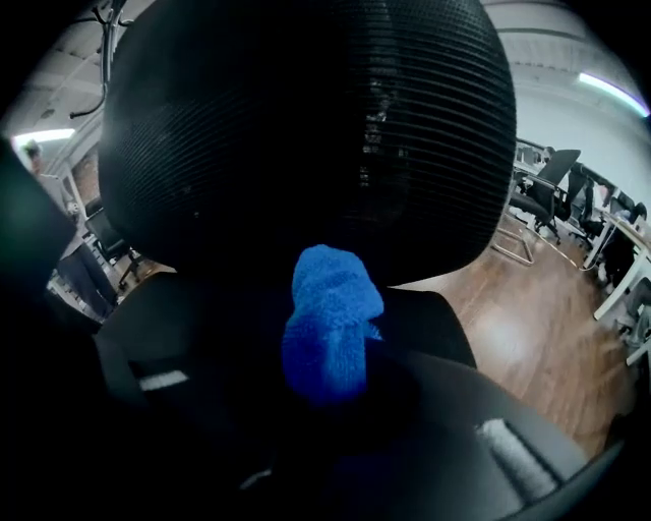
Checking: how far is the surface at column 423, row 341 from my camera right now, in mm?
approximately 101 millimeters
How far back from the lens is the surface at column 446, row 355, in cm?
approximately 10.0 centimeters
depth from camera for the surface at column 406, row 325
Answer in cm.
approximately 11.4 centimeters
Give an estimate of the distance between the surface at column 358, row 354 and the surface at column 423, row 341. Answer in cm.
approximately 7.1 centimeters
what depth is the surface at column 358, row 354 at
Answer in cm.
approximately 6.8 centimeters
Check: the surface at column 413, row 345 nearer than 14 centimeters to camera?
yes
